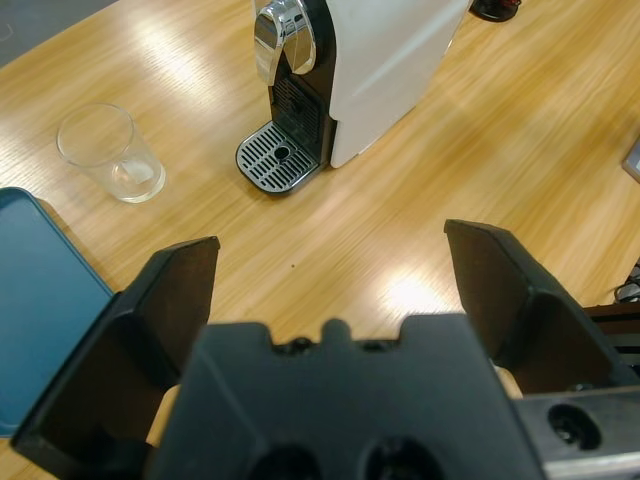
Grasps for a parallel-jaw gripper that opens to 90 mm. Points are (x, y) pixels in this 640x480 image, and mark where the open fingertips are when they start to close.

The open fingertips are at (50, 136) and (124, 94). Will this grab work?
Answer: No

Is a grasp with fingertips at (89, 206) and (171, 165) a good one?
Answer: No

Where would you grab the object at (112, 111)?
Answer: [[72, 176], [146, 125]]

